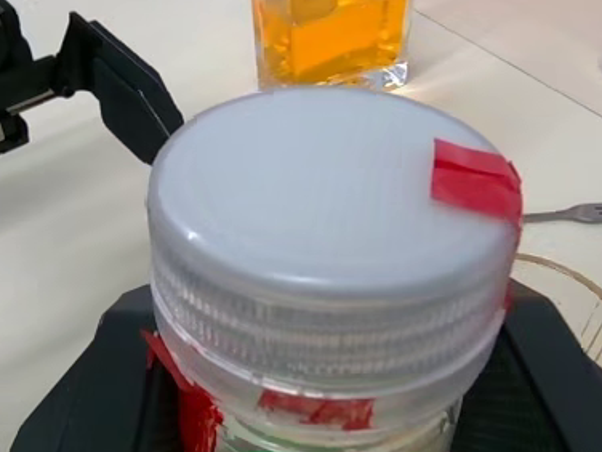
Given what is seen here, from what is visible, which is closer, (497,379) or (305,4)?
(497,379)

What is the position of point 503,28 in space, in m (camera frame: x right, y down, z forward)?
(0.152, -0.149, 0.490)

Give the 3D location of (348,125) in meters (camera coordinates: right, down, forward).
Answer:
(0.005, -0.011, 0.072)

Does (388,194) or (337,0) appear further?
(337,0)

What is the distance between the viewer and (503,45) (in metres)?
0.473

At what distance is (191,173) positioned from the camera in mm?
63

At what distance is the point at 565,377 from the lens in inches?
2.60

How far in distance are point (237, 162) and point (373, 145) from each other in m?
0.015

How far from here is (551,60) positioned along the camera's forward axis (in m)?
0.458

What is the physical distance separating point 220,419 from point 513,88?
16.35 inches

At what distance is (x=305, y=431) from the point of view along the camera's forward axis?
0.200 ft

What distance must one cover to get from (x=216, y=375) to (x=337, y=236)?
18 millimetres

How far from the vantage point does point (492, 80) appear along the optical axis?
0.442m

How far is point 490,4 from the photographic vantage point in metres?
0.517

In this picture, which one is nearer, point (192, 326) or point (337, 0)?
point (192, 326)

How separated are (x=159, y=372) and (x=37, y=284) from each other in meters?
0.279

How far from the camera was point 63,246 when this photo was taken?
33.6cm

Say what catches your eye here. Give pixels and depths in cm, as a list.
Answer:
- cap [330, 220]: 5.8 cm
